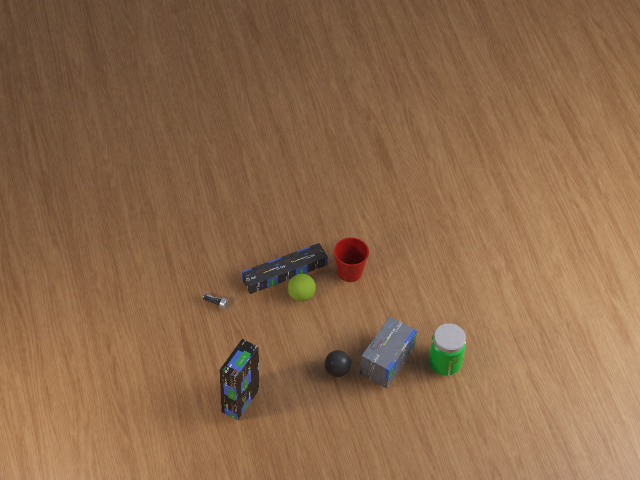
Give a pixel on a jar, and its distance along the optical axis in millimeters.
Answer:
[447,349], 3142 millimeters

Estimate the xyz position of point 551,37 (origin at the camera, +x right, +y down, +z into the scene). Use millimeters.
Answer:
(583, -510, 3828)

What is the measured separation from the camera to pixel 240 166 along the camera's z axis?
11.646 ft

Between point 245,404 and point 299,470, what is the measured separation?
18.1cm

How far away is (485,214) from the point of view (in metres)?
3.485

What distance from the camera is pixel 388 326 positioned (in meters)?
3.205

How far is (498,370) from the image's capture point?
323.5 cm

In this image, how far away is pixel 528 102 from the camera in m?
3.694

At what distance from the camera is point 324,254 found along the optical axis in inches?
132.41

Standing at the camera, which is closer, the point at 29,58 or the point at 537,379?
the point at 537,379

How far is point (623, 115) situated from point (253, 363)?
119.4 centimetres

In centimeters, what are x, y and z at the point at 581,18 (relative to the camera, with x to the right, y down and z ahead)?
(66.6, -56.4, 387.1)

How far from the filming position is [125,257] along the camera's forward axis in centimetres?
338.4

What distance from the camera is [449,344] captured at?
3147 millimetres

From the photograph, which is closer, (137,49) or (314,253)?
(314,253)

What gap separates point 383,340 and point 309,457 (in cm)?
29.2

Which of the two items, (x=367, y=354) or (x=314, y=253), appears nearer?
(x=367, y=354)

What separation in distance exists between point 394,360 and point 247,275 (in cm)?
39.5

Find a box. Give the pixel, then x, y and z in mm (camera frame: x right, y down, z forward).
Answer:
(388,352), at (143, 234, 3166)
